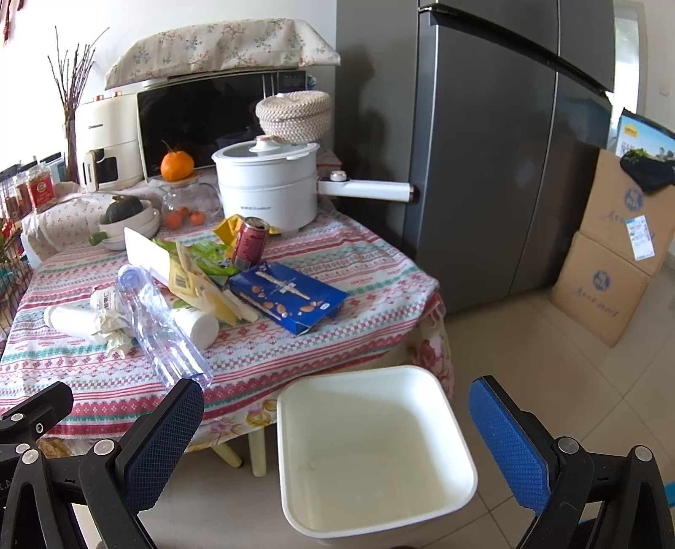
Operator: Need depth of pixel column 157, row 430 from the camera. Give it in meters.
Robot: 0.067
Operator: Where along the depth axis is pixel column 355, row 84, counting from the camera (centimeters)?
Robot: 80.4
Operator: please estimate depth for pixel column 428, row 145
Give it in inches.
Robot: 22.2
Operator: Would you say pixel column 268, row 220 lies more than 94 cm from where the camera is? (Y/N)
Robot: N.
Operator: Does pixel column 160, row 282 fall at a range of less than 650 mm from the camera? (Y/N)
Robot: Y.
